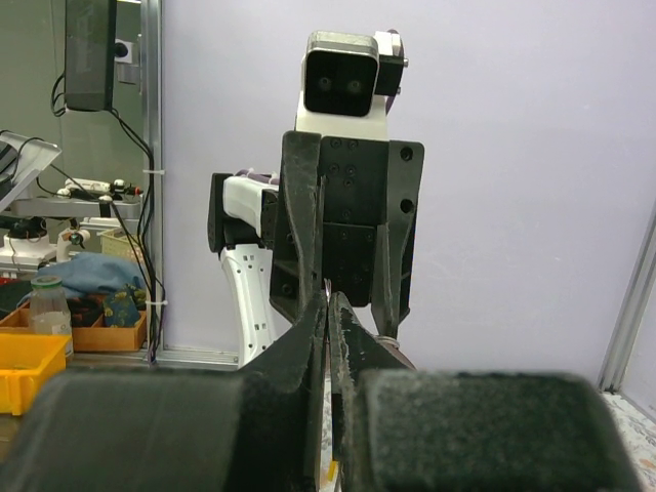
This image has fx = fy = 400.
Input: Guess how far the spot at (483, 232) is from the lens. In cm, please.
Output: 82.1 cm.
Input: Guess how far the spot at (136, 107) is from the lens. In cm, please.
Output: 71.5 cm.
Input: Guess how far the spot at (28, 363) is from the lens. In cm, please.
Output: 68.4 cm.
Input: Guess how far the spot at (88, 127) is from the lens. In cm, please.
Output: 214.9 cm.
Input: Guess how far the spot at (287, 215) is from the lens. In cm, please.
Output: 21.1 cm.
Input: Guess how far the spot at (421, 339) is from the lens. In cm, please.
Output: 87.8 cm.
